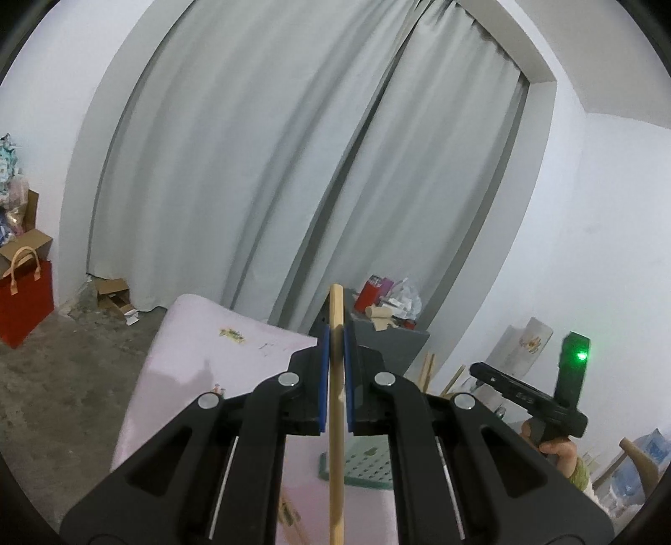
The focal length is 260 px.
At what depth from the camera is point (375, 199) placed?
49.66 inches

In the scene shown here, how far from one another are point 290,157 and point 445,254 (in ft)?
3.761

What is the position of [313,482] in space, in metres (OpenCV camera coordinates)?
(-0.036, 0.326, 0.289)

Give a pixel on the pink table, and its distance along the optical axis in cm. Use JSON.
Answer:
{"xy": [196, 356], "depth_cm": 43.3}

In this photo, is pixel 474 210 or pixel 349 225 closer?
pixel 349 225

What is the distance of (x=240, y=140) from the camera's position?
945 mm

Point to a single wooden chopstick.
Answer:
(336, 440)

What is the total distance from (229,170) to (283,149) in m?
0.259

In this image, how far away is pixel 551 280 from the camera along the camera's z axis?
4.853ft

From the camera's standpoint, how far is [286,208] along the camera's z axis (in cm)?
105.8

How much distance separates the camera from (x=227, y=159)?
96.2 centimetres

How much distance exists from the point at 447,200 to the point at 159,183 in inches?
61.14

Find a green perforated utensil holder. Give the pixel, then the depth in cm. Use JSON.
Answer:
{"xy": [369, 465], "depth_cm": 28.3}

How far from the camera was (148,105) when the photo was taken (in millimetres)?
742

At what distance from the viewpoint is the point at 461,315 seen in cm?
139.8

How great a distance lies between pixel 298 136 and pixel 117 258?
107.6 cm

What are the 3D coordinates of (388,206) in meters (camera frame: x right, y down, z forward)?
(0.277, -0.329, 1.339)

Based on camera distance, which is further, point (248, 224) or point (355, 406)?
point (248, 224)

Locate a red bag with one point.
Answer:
(25,302)

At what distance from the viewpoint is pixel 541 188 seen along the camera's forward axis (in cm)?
116.1

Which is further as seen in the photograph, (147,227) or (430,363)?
(147,227)
